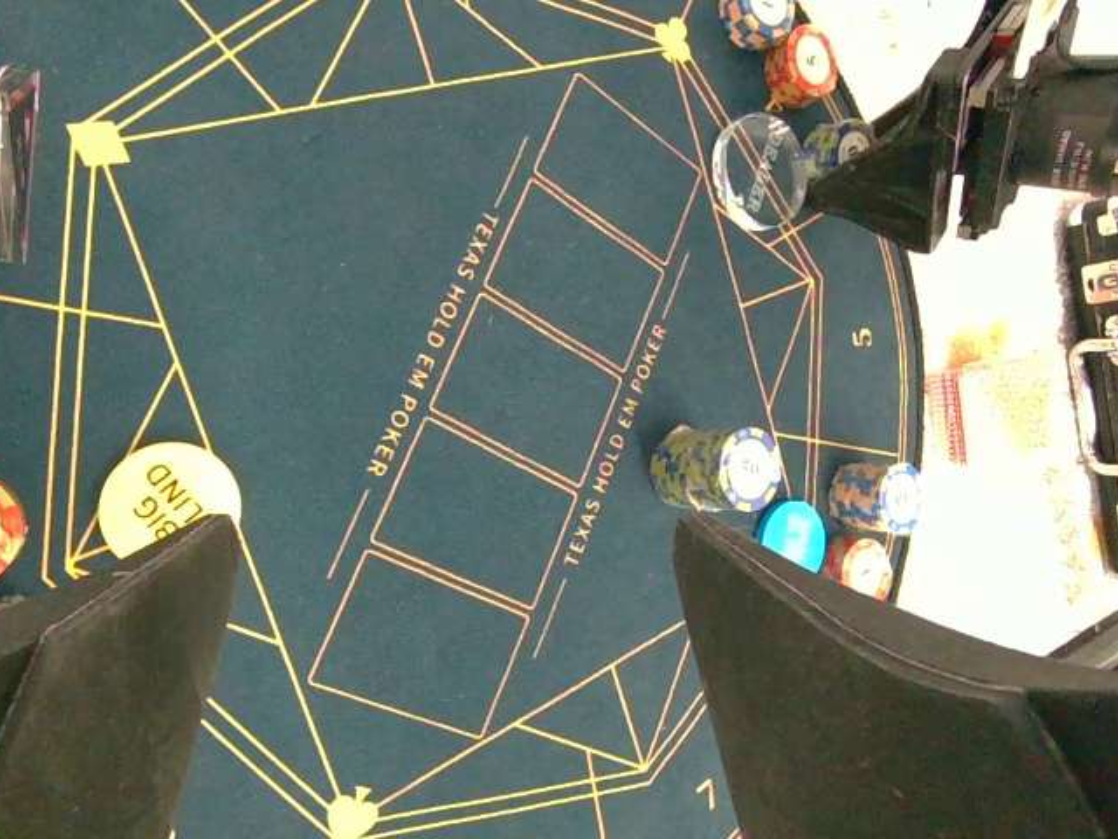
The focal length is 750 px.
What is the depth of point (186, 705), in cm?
12.1
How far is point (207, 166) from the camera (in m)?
0.293
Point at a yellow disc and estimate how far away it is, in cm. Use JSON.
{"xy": [170, 485], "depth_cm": 28.1}
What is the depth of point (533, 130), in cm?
35.8
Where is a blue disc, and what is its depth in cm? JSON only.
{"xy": [792, 532], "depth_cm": 42.2}
